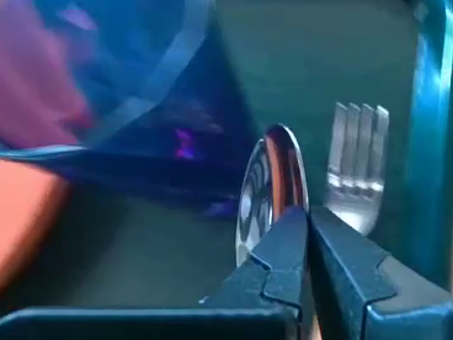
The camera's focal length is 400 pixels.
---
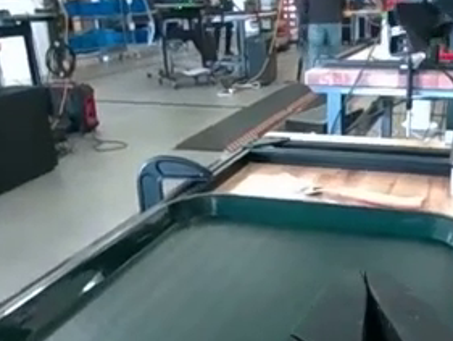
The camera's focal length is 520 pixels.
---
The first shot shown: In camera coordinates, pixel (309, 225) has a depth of 9.1 cm.
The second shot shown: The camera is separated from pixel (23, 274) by 243.7 cm.
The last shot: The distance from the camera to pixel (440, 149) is 74.8 cm.
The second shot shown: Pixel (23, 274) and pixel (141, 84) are 354.3 cm apart.
